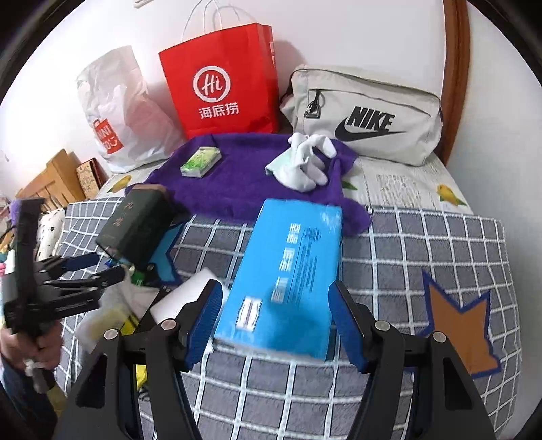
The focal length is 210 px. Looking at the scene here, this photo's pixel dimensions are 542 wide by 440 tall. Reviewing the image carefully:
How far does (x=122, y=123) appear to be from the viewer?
1.052 feet

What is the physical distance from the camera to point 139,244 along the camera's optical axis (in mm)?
239

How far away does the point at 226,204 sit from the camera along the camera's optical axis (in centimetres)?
26.8

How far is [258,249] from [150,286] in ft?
0.541

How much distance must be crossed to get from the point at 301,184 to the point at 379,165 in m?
0.190

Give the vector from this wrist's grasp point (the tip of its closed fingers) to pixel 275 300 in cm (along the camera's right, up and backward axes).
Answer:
(-0.1, -1.7, -2.6)

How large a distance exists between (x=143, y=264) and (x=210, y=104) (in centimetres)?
34.8

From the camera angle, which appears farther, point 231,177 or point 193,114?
point 193,114

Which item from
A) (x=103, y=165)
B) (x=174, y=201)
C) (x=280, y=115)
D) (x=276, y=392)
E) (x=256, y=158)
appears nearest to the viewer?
(x=276, y=392)

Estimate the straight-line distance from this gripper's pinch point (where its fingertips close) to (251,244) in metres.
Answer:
0.075

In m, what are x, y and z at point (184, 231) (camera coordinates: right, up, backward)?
(-0.134, -0.002, -0.287)

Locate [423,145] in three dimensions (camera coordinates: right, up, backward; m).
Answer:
(0.304, 0.174, -0.321)

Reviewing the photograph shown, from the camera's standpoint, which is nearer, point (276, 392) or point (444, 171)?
point (276, 392)

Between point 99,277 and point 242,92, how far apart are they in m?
0.398

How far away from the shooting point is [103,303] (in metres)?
0.189

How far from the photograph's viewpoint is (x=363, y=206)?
10.83 inches

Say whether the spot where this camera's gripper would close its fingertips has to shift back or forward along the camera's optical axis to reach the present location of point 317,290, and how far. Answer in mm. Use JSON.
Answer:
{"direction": "forward", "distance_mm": 27}

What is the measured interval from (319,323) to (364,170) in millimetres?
300

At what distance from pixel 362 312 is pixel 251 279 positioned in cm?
10.6

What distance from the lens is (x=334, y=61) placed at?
1.216 feet

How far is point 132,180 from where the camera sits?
42.2 centimetres

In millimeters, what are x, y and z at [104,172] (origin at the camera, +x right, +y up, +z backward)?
(-749, 253, -656)

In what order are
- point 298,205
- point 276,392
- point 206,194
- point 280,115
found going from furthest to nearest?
point 280,115, point 206,194, point 298,205, point 276,392

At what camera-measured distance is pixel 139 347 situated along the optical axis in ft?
0.198

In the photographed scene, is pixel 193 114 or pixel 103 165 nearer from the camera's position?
pixel 193 114

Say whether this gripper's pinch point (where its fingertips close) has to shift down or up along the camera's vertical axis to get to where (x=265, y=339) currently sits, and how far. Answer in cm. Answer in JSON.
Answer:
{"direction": "down", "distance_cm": 4.3}

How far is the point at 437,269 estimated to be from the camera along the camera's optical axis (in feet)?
0.673
